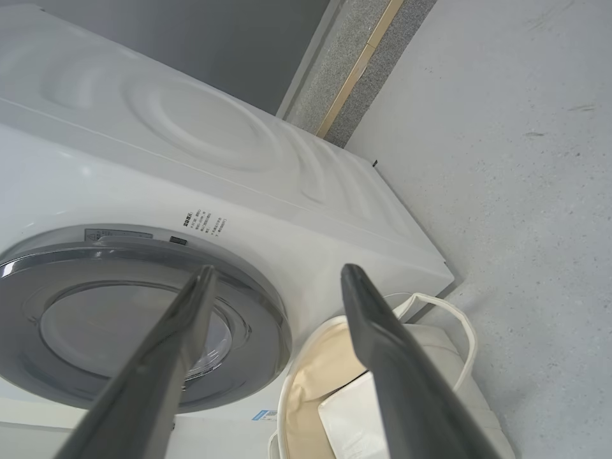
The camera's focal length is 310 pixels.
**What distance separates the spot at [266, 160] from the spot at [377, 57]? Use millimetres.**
705 millimeters

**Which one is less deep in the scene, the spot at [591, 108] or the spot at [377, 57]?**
The spot at [591, 108]

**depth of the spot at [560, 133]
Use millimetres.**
575 millimeters

